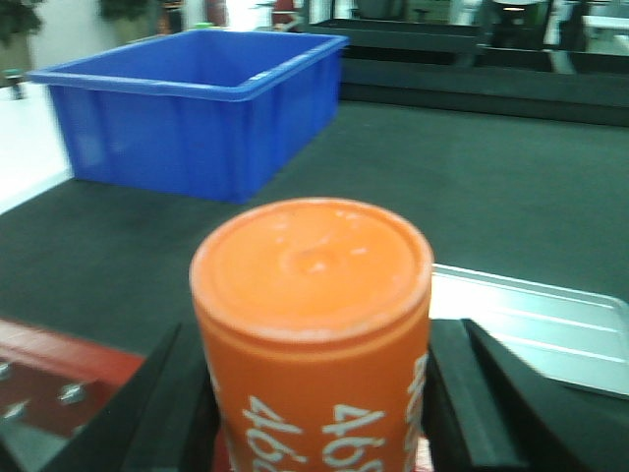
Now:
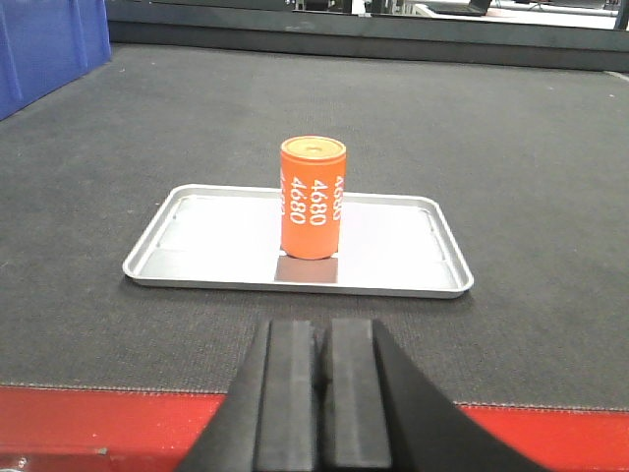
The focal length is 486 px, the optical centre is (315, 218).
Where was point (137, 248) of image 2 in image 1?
hidden
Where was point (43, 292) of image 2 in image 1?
hidden
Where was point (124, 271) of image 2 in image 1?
hidden
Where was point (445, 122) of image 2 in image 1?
out of view
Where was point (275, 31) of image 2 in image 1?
[474, 94]
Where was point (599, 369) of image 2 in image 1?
out of view
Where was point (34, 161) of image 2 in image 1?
hidden
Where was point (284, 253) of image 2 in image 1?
hidden
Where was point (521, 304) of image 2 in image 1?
out of view
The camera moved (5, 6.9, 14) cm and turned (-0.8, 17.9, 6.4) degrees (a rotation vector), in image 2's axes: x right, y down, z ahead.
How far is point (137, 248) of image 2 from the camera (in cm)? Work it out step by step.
Same point in image 1: hidden, so can't triangulate
Depth ≈ 35.1 cm
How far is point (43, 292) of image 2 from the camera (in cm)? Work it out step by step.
Same point in image 1: hidden, so can't triangulate
Depth ≈ 31.9 cm
